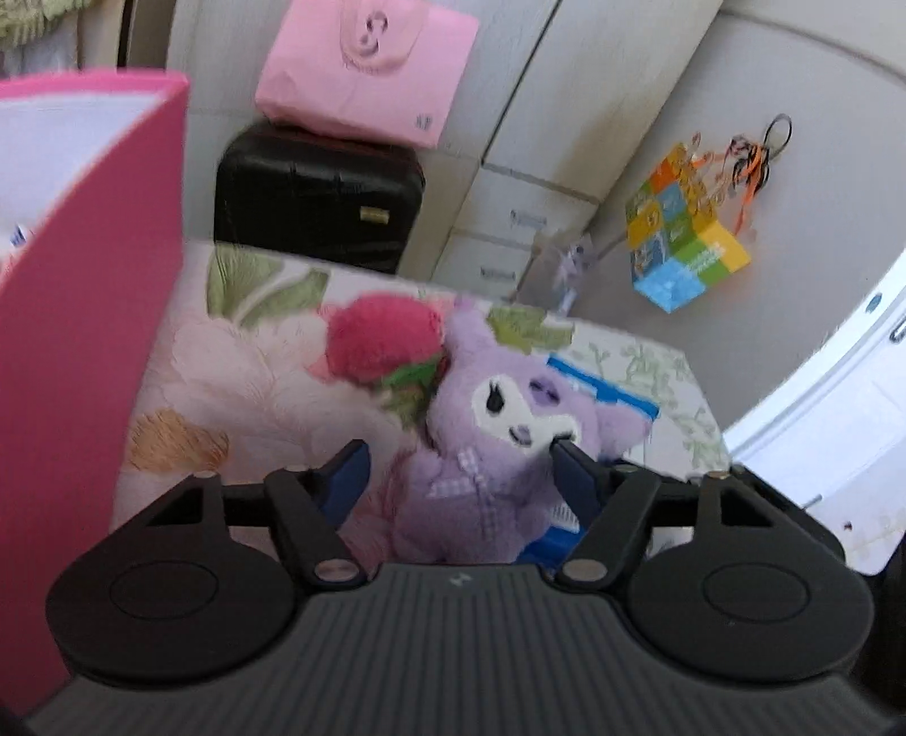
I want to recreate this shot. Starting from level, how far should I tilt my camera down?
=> 45°.
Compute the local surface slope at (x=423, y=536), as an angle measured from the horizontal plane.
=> 58°.
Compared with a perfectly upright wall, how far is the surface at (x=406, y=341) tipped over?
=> 55°.
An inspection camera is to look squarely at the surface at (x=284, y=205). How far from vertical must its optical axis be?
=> 83°.
